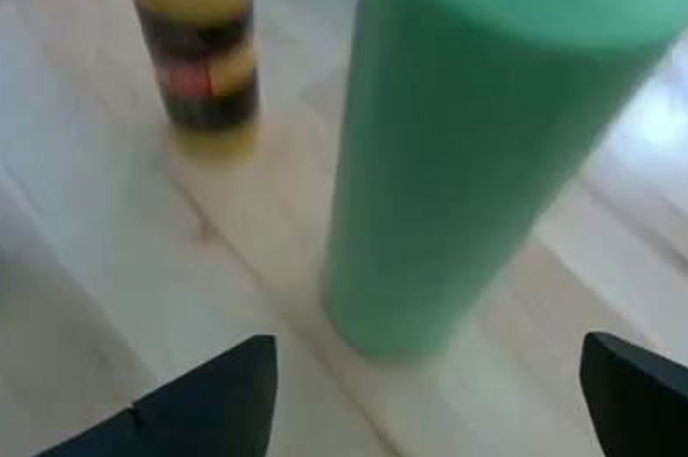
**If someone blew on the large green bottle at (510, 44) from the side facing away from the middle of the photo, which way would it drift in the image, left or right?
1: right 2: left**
2

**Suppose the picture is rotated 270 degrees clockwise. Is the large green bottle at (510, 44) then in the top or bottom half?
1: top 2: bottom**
1

